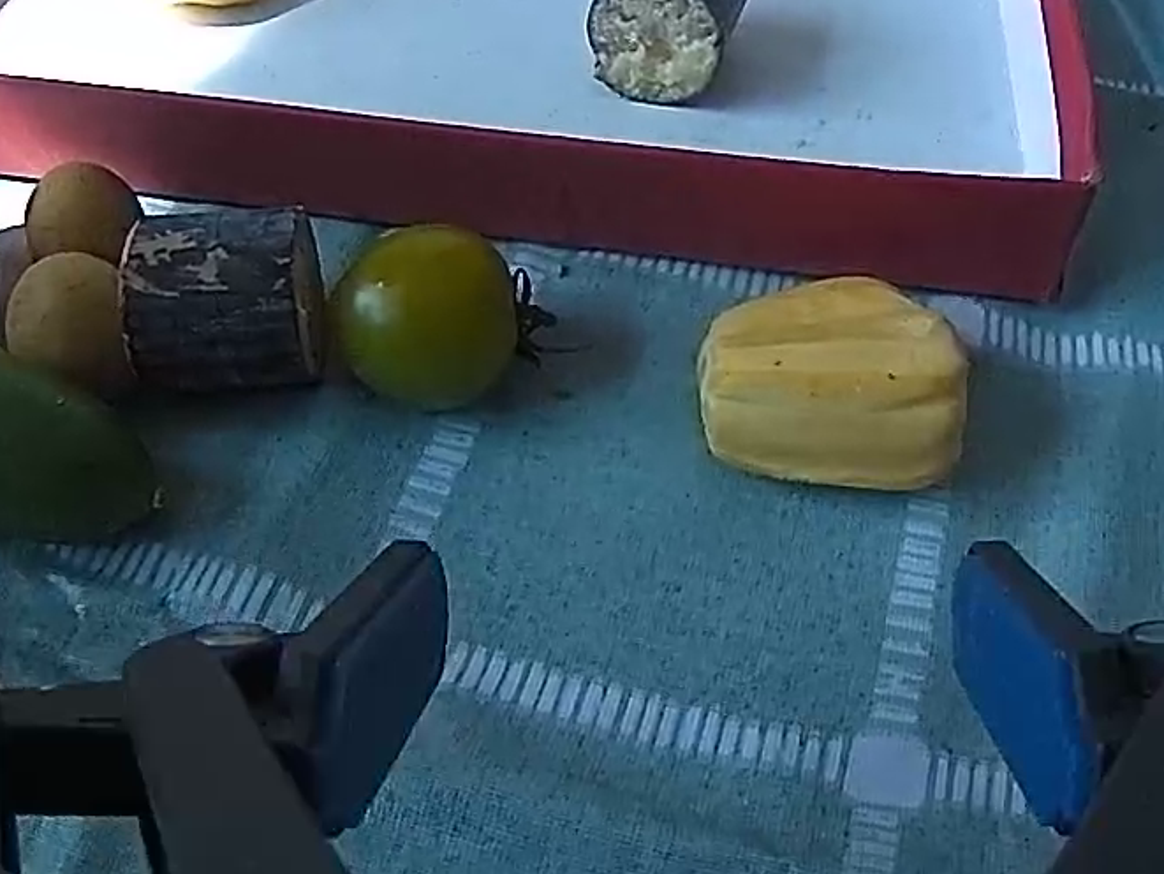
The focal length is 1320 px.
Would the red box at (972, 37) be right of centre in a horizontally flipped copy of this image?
No.
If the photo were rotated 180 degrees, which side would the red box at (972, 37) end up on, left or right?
Left.
